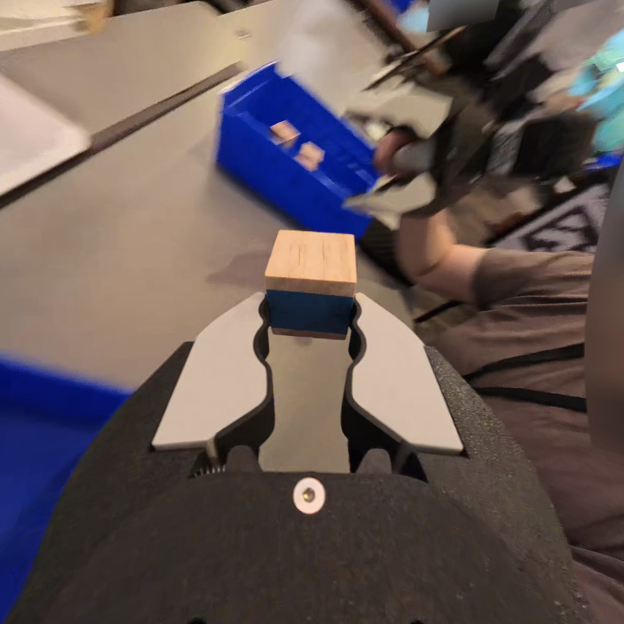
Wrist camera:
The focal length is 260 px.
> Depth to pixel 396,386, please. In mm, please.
77 mm.
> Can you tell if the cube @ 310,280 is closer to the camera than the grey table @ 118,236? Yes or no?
Yes.
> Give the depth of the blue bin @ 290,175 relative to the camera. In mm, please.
417 mm.
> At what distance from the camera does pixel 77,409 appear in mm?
223 mm.
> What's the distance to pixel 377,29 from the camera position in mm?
1441 mm.
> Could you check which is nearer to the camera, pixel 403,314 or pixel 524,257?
Pixel 524,257.
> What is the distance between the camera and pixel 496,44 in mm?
1416 mm.
